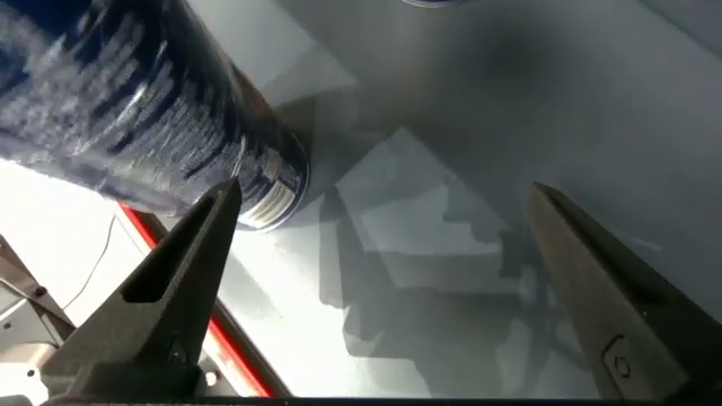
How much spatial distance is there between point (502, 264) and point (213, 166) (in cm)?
14.7

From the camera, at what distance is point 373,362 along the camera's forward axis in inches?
7.26

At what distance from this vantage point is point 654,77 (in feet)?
0.671

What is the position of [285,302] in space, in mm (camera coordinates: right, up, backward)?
(-40, -54, -198)

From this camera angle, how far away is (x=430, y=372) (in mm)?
180

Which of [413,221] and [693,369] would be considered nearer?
[693,369]

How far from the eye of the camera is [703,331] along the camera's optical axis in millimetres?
69

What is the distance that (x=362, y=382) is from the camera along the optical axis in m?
0.183

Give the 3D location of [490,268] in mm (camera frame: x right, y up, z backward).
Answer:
(68, -34, -190)

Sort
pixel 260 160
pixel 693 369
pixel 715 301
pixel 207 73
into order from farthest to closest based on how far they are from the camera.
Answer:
1. pixel 715 301
2. pixel 260 160
3. pixel 207 73
4. pixel 693 369

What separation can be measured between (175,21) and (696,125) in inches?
9.91

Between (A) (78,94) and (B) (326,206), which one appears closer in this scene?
(A) (78,94)

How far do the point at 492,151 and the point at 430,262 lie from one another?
0.071 m

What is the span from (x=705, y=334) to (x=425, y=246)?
0.130 metres

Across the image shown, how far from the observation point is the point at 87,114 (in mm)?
75

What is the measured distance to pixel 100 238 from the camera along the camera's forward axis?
21.6 cm

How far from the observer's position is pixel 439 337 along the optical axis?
0.184 m

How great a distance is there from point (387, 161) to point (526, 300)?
4.04 inches

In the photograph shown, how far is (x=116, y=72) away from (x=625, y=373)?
122 millimetres

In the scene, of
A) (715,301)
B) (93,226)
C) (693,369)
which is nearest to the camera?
(693,369)

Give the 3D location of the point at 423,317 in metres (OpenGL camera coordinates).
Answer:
(0.033, -0.058, -0.187)

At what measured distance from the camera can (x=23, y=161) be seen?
0.080 m

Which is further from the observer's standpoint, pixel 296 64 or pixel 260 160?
pixel 296 64
